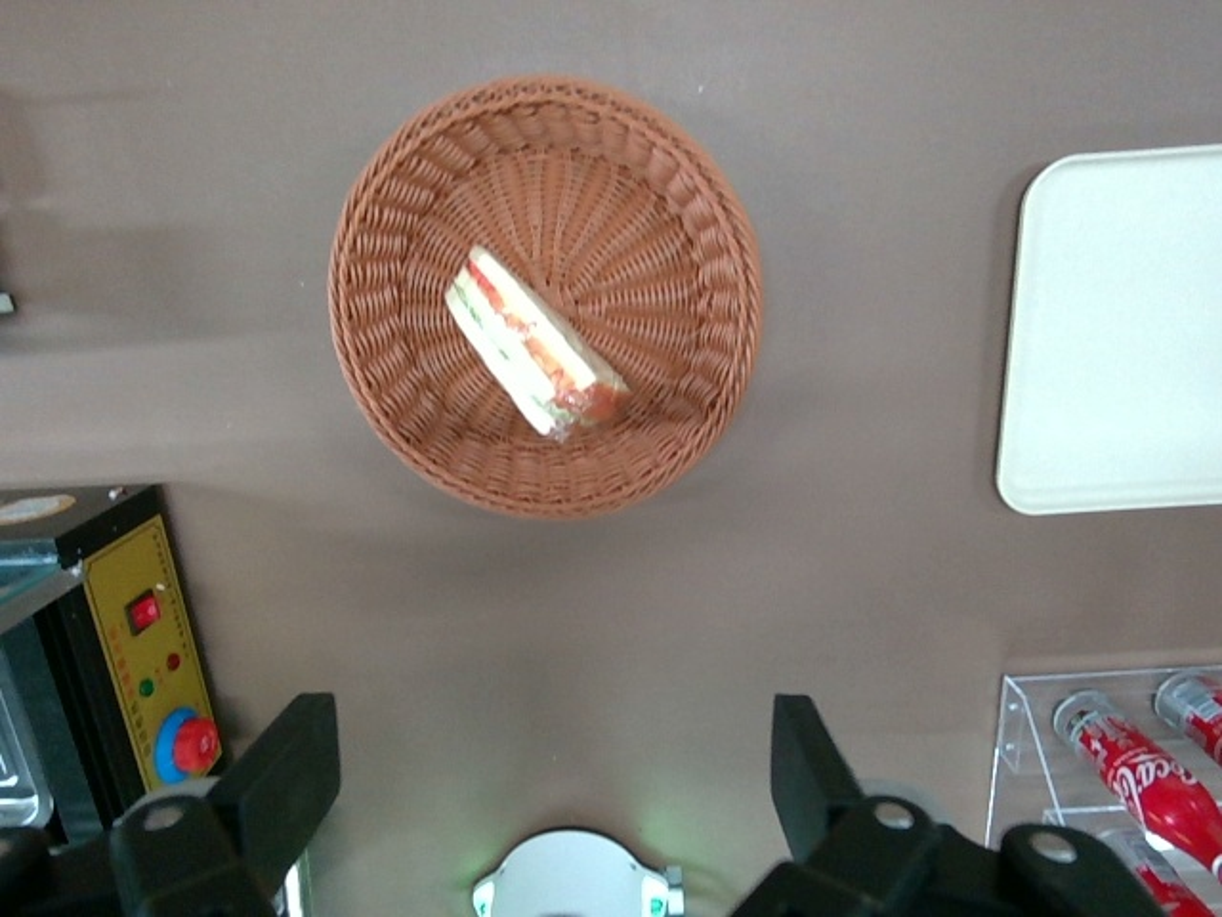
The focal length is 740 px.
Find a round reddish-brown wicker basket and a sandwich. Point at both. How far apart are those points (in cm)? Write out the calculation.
Round reddish-brown wicker basket: pixel (401, 211), depth ≈ 50.4 cm
Sandwich: pixel (533, 346), depth ≈ 45.9 cm
Offset in the image plane ≈ 13.8 cm
Depth offset = 50.4 - 45.9 = 4.5 cm
Straight-line distance = sqrt(offset in the image plane^2 + depth offset^2) = sqrt(13.8^2 + 4.5^2) = 14.5 cm
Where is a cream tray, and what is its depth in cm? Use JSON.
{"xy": [1117, 325], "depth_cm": 54.9}
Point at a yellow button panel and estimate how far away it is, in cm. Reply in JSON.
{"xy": [149, 640], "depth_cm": 56.6}
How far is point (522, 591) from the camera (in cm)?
62.4
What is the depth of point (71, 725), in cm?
50.9
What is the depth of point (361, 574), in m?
0.620
